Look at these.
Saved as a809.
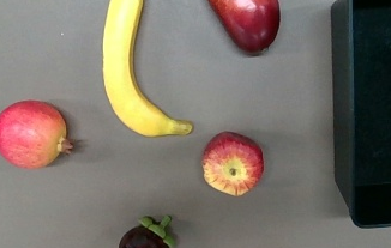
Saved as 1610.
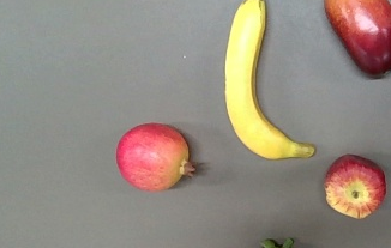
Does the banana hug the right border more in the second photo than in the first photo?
Yes.

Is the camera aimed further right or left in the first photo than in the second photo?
Right.

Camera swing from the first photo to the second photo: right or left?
Left.

